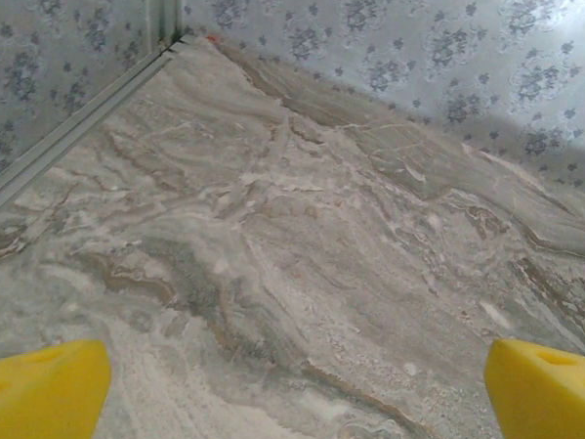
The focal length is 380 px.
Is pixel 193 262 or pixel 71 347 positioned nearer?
pixel 71 347

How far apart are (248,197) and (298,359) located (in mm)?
162

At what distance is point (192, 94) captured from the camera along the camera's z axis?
0.46 metres

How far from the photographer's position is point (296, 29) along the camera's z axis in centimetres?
51.1

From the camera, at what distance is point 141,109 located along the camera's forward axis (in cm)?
41.9

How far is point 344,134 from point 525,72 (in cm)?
23.2

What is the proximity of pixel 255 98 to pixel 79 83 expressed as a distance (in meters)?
0.21

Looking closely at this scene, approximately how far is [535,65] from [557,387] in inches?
19.69

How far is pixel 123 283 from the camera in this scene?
30.0 centimetres

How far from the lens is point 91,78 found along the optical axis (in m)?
0.46

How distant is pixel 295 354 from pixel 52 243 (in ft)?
0.70

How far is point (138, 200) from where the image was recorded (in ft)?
1.14

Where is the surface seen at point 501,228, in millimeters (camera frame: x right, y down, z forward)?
(241, 10, 440)

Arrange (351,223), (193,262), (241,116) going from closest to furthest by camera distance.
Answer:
(193,262) → (351,223) → (241,116)

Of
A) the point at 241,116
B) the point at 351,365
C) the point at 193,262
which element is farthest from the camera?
the point at 241,116

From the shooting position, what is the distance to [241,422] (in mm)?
261

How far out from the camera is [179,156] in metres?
0.39

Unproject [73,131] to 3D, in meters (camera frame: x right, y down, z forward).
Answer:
(-0.230, -0.092, 0.397)

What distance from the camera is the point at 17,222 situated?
30.9 cm

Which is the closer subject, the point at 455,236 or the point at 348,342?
the point at 348,342

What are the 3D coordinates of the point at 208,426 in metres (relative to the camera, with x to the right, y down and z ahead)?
(-0.056, 0.139, 0.255)

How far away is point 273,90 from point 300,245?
239mm

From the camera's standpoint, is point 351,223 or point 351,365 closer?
point 351,365
